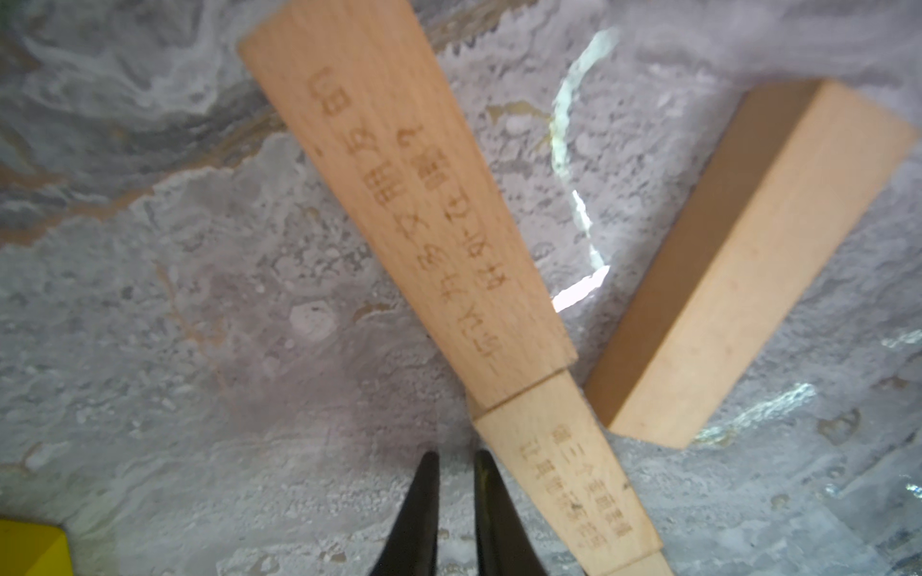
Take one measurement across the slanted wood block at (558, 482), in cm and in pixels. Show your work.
Real size ≈ 2.4 cm
Edge pixels: (530, 498), (612, 453)
Apparent size = √((612 − 530)² + (498 − 453)²) = 94 px
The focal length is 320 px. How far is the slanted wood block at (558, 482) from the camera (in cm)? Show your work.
Depth = focal length × real size / apparent size = 320 × 2.4 / 94 = 8.2 cm
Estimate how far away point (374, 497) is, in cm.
10.0
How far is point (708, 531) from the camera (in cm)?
12.1
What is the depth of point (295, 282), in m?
0.073
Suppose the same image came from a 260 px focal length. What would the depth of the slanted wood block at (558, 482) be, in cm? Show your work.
Depth = focal length × real size / apparent size = 260 × 2.4 / 94 = 6.6 cm
